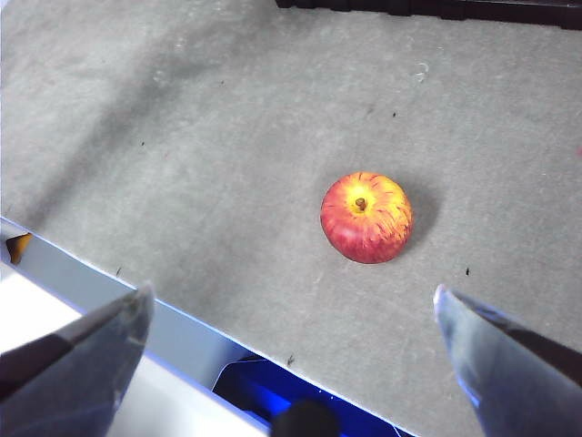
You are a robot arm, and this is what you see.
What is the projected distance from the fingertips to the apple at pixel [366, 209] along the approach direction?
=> Approx. 174 millimetres
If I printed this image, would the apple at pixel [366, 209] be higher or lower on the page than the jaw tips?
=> Higher
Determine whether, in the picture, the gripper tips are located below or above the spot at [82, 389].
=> Above
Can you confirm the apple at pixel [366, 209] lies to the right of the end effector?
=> Yes
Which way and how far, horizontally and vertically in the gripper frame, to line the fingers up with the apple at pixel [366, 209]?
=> 52 millimetres to the right, 34 millimetres down
